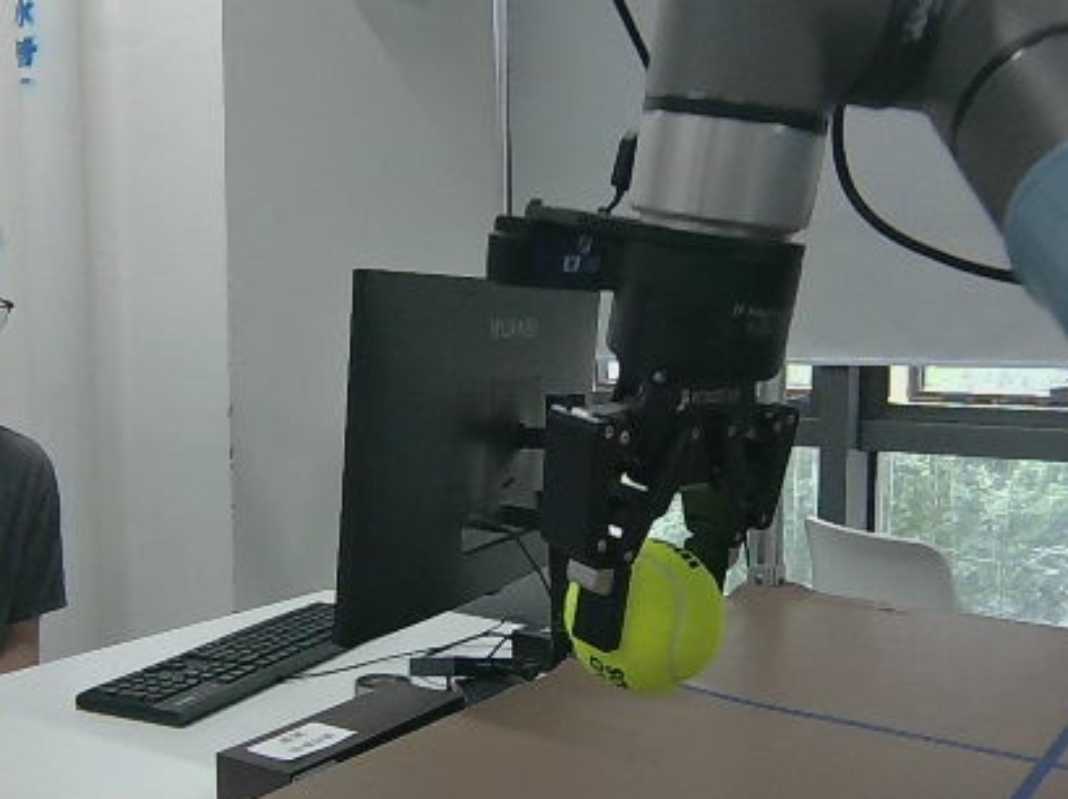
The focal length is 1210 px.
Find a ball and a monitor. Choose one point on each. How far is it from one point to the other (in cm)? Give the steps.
Ball: pixel (672, 614), depth ≈ 50.4 cm
Monitor: pixel (458, 359), depth ≈ 112.0 cm
Offset in the image plane ≈ 19.2 cm
Depth offset = 112.0 - 50.4 = 61.6 cm
Total distance = √(offset in the image plane² + depth offset²) = √(19.2² + 61.6²) = 64.5 cm
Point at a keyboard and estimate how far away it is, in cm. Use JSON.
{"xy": [202, 680], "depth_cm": 128.1}
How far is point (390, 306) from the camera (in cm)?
100.9
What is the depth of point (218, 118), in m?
2.185
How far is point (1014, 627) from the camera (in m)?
1.192
